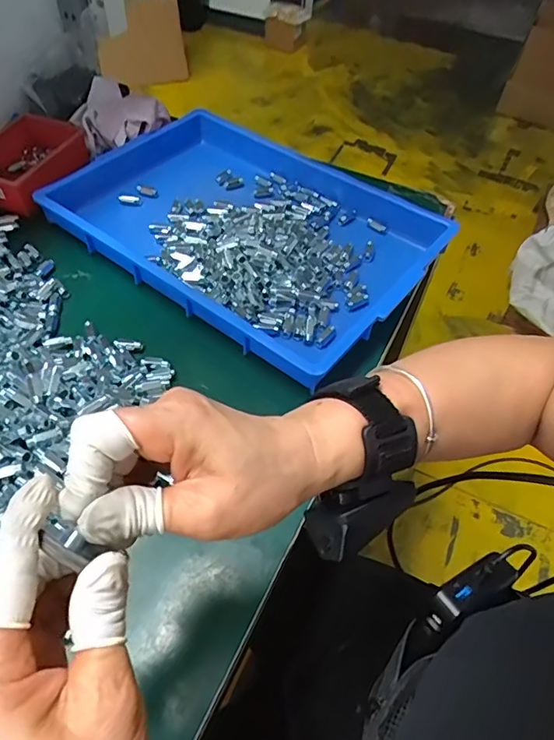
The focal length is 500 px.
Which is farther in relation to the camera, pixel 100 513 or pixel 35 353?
pixel 35 353

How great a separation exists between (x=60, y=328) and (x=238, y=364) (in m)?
0.189

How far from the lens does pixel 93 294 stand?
1.851 feet

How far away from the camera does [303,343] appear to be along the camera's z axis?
52.0cm

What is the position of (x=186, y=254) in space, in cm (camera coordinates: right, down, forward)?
(-10.5, -13.3, 58.2)

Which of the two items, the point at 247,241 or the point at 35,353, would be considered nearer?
the point at 35,353

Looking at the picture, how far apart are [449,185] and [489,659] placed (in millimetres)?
2343

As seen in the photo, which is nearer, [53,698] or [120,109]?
[53,698]

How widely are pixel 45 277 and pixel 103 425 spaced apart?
16.56 inches

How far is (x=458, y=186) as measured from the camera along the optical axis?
2.239m

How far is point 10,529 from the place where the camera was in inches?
7.63

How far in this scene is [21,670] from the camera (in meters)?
0.182

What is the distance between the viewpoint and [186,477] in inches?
8.89

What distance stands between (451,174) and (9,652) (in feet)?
7.940

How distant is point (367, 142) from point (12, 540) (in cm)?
249.6

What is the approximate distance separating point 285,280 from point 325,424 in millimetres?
323

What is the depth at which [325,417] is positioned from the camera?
0.863 ft

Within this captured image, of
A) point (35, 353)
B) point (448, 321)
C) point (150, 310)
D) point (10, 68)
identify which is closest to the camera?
point (35, 353)

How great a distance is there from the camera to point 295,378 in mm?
491

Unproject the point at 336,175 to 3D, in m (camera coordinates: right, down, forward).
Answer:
(0.076, -0.247, 0.642)

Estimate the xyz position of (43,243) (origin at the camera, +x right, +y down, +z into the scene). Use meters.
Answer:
(-0.283, -0.153, 0.611)

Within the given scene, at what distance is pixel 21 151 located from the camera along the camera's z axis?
67.3cm

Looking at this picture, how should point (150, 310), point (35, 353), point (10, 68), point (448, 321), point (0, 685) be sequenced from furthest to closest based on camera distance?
1. point (448, 321)
2. point (10, 68)
3. point (150, 310)
4. point (35, 353)
5. point (0, 685)
